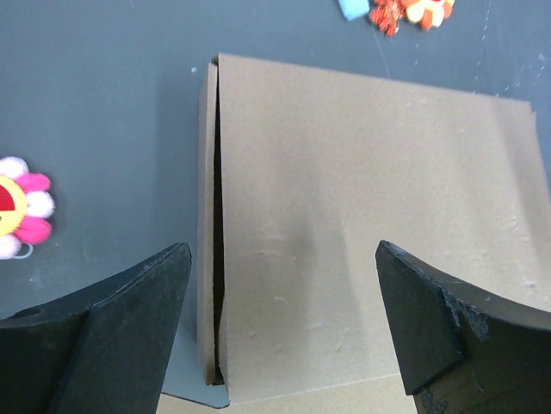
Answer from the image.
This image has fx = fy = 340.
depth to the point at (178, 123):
23.9 centimetres
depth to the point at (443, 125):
23.2 centimetres
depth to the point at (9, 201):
19.2 centimetres
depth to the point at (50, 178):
21.3 centimetres
